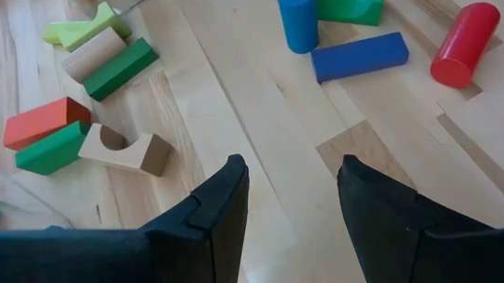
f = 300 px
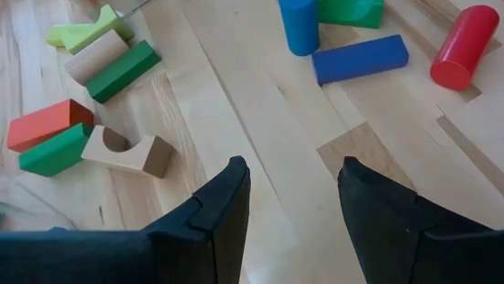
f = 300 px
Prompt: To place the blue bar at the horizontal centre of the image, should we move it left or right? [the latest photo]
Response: left

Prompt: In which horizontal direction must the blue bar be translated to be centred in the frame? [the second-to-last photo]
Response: left

